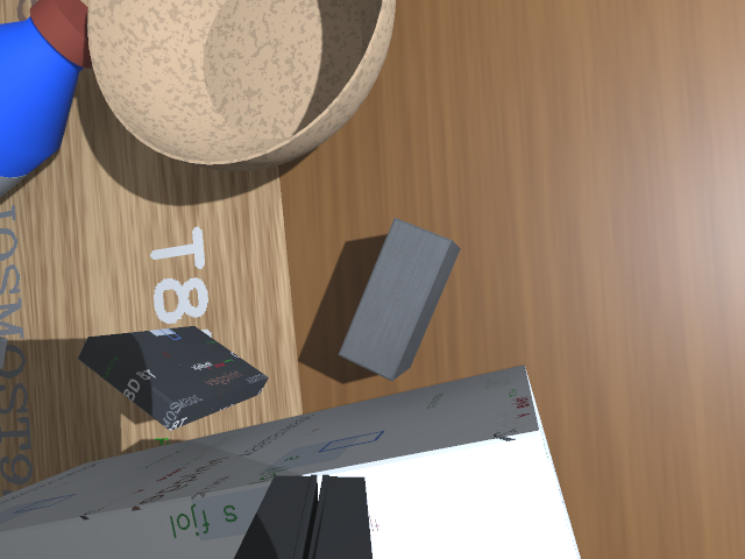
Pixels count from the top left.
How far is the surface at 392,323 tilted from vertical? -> 90 degrees
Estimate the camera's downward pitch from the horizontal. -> 74 degrees
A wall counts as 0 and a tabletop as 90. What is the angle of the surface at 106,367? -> 90 degrees
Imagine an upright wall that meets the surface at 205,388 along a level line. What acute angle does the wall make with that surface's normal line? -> 90 degrees
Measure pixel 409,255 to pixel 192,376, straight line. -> 9 cm
